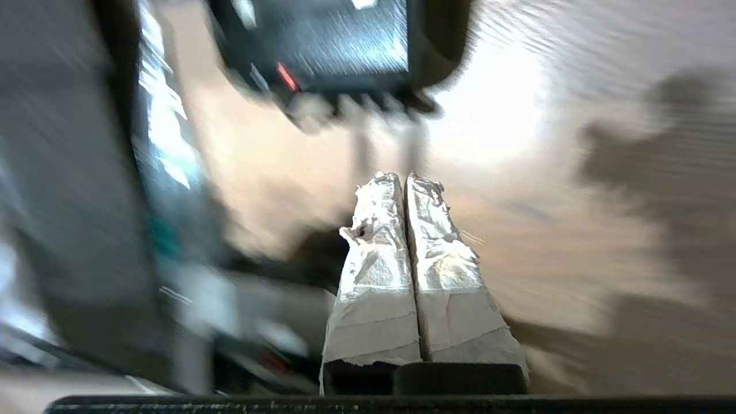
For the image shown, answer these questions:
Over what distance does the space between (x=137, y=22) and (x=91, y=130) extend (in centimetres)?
23.9

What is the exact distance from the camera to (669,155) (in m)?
0.444

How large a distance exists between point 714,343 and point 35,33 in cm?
109.3

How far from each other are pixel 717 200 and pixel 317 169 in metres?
0.571

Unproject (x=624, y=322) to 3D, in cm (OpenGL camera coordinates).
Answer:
(36.4, -16.2, -52.8)

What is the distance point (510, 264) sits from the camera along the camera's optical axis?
22.70 inches

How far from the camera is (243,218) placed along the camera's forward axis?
0.814m

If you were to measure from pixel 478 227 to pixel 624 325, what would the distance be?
0.806 ft

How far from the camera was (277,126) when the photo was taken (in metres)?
0.700

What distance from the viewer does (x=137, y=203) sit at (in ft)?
2.528

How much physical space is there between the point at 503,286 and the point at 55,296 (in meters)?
0.775

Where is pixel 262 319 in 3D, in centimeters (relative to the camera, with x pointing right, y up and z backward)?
(-14.5, -14.8, -49.9)

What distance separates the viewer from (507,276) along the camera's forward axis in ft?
1.918

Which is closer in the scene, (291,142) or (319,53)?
(319,53)

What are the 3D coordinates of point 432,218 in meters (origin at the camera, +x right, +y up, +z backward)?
(0.016, -0.002, -0.097)

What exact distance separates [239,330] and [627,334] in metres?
0.559

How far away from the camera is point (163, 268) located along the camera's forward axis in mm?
830

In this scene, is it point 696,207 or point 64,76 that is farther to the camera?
point 64,76

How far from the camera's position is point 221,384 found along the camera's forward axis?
23.91 inches

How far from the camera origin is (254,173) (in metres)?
0.762

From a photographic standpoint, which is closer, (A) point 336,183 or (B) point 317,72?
(B) point 317,72
